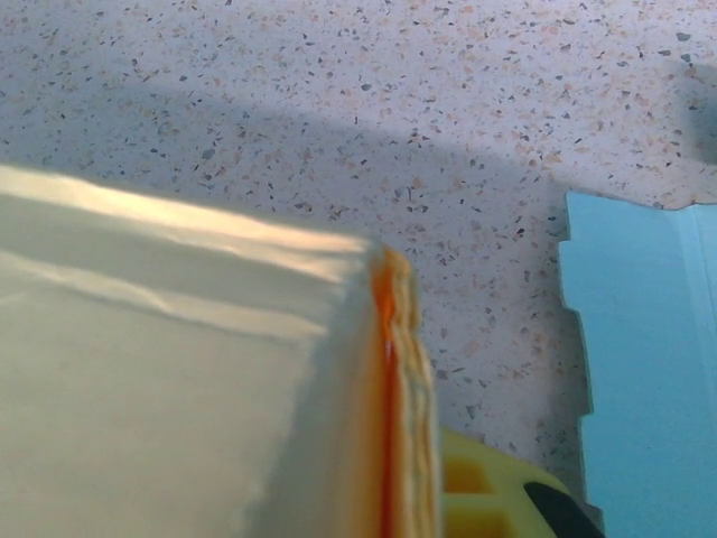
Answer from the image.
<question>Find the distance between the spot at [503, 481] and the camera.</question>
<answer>0.063m.</answer>
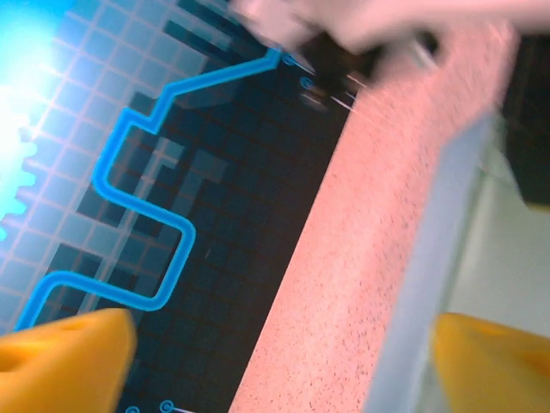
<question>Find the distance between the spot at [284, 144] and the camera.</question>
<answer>0.498m.</answer>
